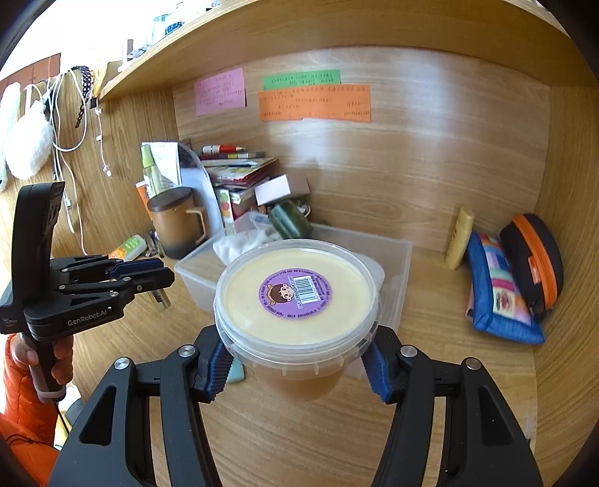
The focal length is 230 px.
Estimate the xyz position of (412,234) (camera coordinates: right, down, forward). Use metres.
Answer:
(0.208, -0.026, 0.373)

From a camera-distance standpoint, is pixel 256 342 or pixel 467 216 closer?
pixel 256 342

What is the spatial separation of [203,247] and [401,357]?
0.277 metres

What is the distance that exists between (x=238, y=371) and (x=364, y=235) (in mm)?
219

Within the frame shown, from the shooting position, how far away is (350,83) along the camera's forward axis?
28.5 cm

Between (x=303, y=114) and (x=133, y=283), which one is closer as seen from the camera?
(x=133, y=283)

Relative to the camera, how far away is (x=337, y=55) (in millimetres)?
263

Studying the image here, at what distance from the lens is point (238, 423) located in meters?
0.168

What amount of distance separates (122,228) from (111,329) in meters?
0.257

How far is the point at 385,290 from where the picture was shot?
0.297 m

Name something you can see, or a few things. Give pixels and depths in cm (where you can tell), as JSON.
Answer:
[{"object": "blue pouch", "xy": [498, 296]}, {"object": "bin", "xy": [397, 262], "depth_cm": 28.2}, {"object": "orange-trimmed case", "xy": [535, 259]}]

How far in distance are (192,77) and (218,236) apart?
38.1 cm

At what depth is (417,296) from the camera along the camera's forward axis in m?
0.288

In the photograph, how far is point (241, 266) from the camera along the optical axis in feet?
0.328

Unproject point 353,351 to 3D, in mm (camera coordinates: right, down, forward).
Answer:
(20, 35, 73)

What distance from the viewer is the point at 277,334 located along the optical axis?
0.248 ft

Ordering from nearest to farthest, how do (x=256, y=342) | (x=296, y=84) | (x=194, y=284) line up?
(x=256, y=342) → (x=194, y=284) → (x=296, y=84)

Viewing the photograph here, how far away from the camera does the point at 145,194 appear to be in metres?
0.435
